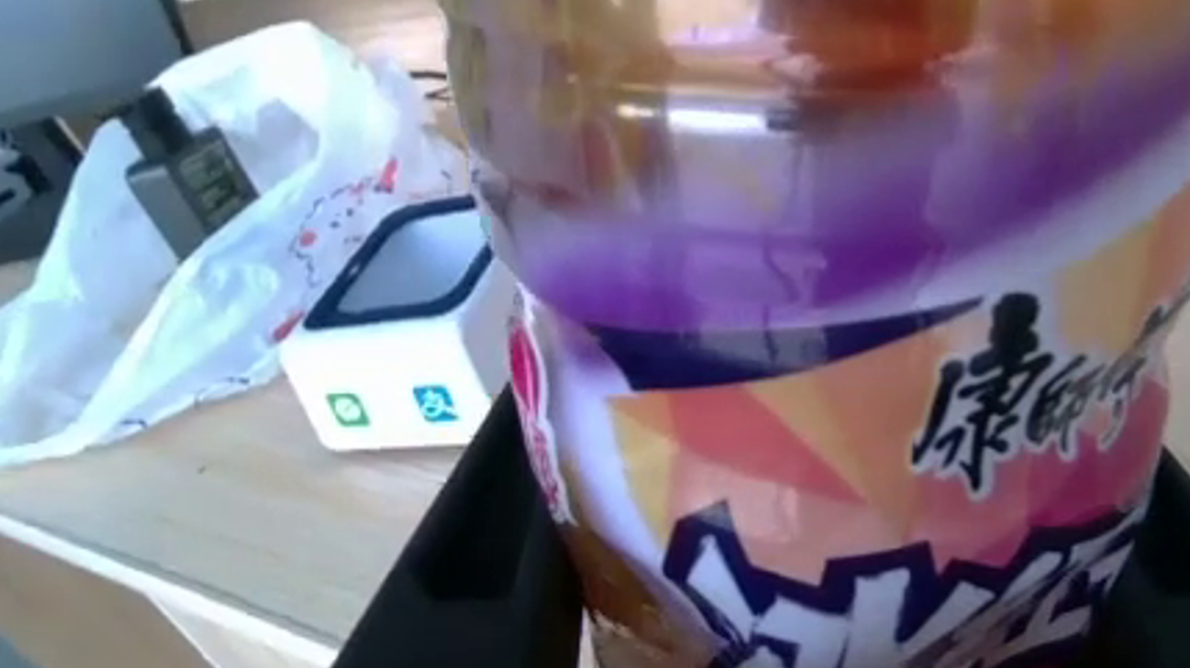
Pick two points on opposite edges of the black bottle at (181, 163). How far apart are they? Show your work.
Real span: about 6.3 cm
Edges: (137, 194), (221, 135)
Span in pixels = sqrt((221 - 137)^2 + (194 - 135)^2) = 103 px
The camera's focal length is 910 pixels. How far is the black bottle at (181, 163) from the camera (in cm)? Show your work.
Depth = focal length * real span / span in pixels = 910 * 6.3 / 103 = 55.7 cm
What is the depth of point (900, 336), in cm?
6.3
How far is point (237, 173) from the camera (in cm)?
61.0
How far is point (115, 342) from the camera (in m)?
0.581
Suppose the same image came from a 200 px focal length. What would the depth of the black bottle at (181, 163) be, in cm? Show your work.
Depth = focal length * real span / span in pixels = 200 * 6.3 / 103 = 12.2 cm
